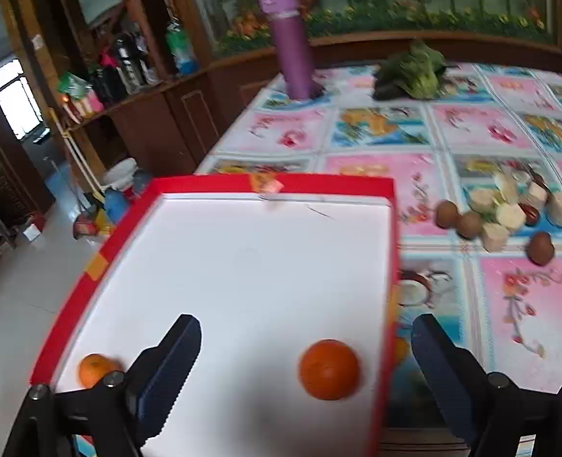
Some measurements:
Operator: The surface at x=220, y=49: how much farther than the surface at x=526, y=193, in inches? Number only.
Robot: 42.1
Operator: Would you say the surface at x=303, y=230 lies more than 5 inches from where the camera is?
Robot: yes
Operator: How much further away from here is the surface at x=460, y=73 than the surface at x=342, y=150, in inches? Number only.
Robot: 4.2
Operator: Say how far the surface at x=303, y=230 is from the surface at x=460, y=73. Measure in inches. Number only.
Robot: 19.4
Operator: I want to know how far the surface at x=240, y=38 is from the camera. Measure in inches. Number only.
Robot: 47.6
